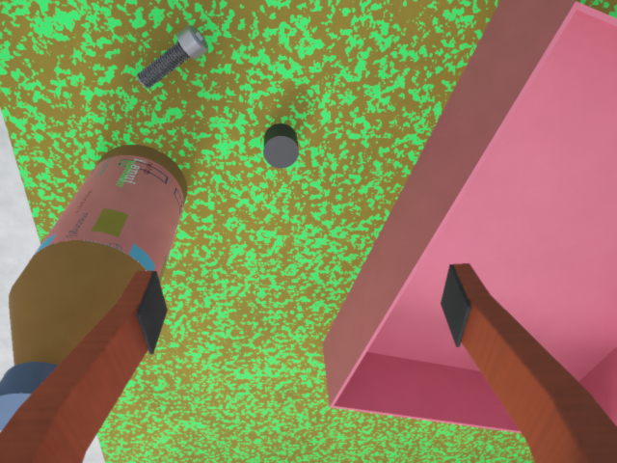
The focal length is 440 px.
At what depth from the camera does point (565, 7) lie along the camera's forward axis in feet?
0.626

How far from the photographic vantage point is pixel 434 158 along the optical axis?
274 millimetres

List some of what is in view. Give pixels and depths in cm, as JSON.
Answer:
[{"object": "bolt", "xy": [174, 56], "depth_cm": 23.7}, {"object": "bin", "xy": [498, 227], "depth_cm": 33.0}, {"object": "cap", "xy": [281, 146], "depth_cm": 26.3}, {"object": "bottle", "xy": [91, 261], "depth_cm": 18.8}]

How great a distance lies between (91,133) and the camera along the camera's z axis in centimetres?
27.1

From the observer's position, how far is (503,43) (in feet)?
0.752

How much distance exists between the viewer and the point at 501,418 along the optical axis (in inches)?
15.53

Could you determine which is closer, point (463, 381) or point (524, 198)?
point (524, 198)

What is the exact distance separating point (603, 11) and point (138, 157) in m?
0.279

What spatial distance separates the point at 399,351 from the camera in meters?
0.409

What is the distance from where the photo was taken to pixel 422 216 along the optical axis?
0.891 feet

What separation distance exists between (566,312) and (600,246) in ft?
0.241

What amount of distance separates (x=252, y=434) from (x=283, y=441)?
38 mm

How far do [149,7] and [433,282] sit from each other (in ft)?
0.901

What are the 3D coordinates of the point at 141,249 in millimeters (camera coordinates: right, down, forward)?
(-80, 9, 212)

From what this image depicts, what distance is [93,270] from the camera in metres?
0.185

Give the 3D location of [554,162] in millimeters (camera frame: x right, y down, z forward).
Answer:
(167, -47, 301)

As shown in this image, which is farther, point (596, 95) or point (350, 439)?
point (350, 439)

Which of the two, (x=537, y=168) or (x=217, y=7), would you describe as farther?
(x=537, y=168)
